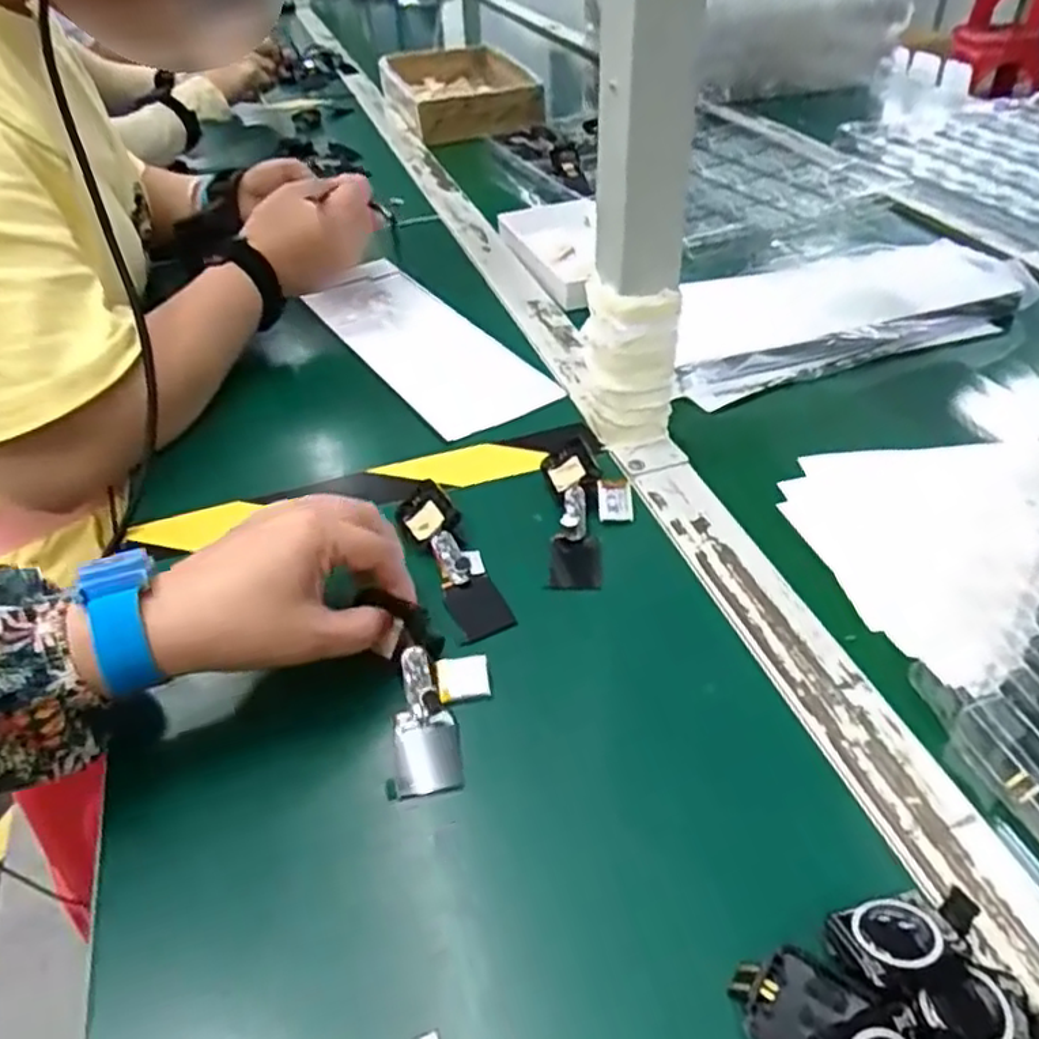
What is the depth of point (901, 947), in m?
0.27
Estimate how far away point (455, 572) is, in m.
0.43
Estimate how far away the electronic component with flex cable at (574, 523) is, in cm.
46.2
